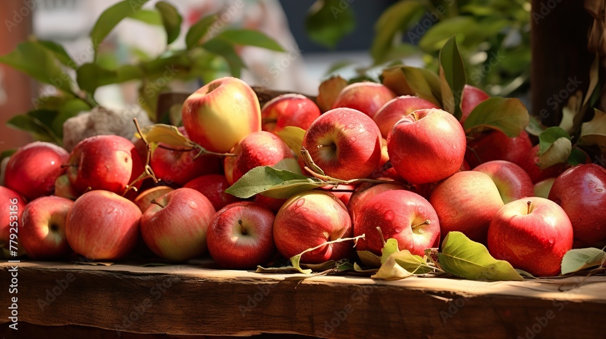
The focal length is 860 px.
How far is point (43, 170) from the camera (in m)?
0.98
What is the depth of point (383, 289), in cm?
68.9
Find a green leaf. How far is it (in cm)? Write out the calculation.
Location: (273, 183)
Opposite edges: (225, 190), (322, 181)
Apparent size = √((322 − 225)² + (190 − 181)²) = 97 px
Physical size ≈ 9.0 cm
Depth = focal length × physical size ÷ apparent size = 860 × 9.0 ÷ 97 = 79.8 cm
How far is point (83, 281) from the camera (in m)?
0.80
